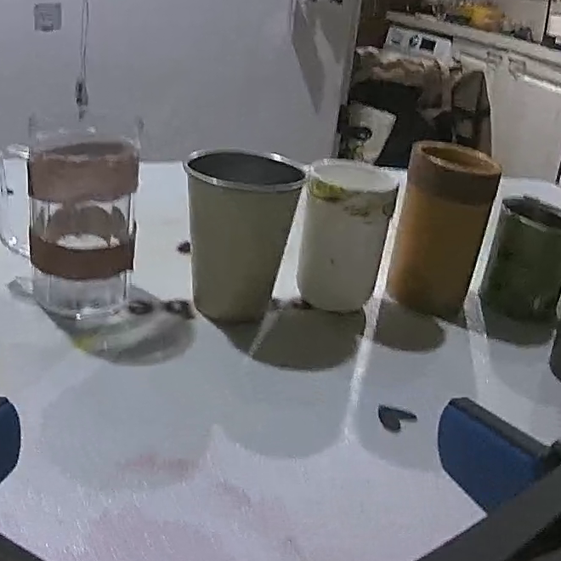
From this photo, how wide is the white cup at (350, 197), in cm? approx. 5.8 cm
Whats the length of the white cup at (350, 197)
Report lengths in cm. approx. 11.0 cm
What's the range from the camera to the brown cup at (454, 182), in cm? approx. 42.9 cm
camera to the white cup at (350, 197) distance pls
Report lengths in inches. approx. 16.3 in
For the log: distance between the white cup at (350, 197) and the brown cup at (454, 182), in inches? approx. 3.2 in
